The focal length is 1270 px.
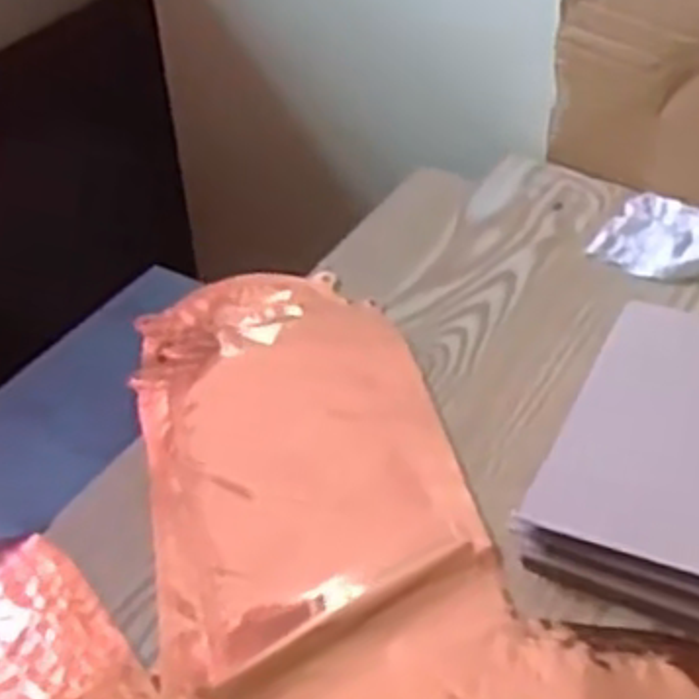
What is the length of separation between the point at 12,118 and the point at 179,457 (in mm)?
612

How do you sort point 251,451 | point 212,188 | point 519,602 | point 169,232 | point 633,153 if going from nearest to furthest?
point 519,602
point 251,451
point 633,153
point 212,188
point 169,232

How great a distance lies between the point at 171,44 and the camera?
1.058m

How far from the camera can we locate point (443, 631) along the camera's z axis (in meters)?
0.567

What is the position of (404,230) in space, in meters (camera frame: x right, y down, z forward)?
(0.035, -0.076, 0.810)

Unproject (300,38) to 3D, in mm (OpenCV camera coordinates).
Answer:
(-41, -266, 1098)

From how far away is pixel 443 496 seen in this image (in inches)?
24.65

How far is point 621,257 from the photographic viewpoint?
76.4 centimetres

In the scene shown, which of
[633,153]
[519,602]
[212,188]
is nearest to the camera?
[519,602]

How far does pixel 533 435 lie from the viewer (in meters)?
0.660

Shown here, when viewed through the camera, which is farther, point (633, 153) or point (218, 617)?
point (633, 153)

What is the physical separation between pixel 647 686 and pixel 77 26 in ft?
2.837

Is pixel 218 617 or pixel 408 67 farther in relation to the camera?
pixel 408 67

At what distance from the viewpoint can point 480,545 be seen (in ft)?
1.977

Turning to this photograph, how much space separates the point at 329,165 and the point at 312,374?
0.483 meters

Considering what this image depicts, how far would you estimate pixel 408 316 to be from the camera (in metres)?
0.741

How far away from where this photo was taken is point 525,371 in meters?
0.699

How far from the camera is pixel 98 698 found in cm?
55.3

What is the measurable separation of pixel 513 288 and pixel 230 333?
16.9cm

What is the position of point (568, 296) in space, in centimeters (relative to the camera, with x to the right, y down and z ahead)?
(12.9, -3.1, 74.4)

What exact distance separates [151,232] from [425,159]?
281mm

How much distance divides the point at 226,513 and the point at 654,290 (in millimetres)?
294

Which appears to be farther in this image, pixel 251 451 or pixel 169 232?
pixel 169 232
